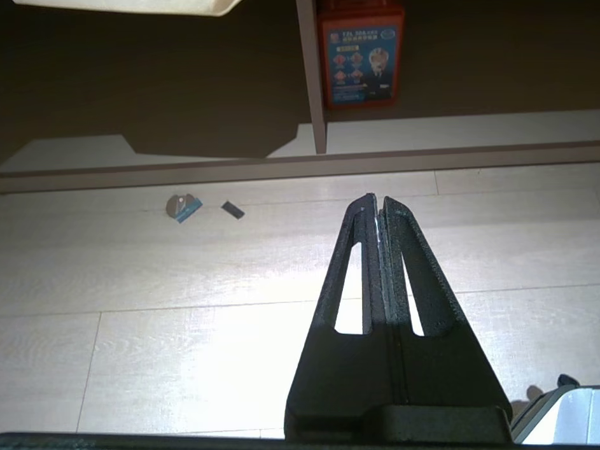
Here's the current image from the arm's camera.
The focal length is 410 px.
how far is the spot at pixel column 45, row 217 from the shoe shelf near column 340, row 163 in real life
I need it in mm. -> 585mm.
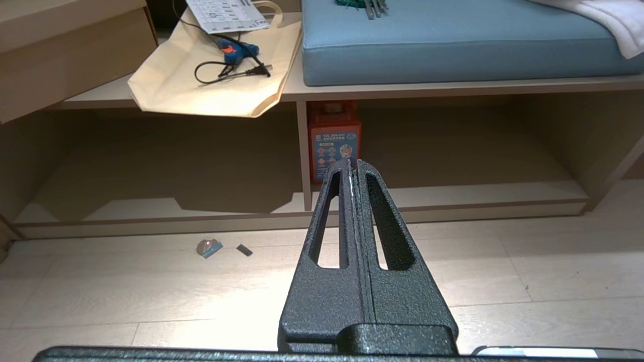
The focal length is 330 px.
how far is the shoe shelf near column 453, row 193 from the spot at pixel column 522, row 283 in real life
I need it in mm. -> 281mm.
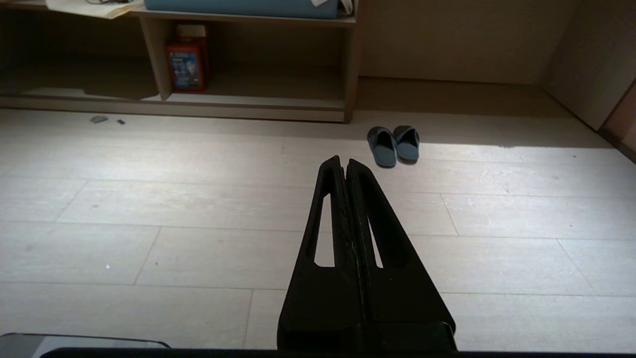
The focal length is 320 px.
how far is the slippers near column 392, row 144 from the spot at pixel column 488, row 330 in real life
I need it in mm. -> 745mm.
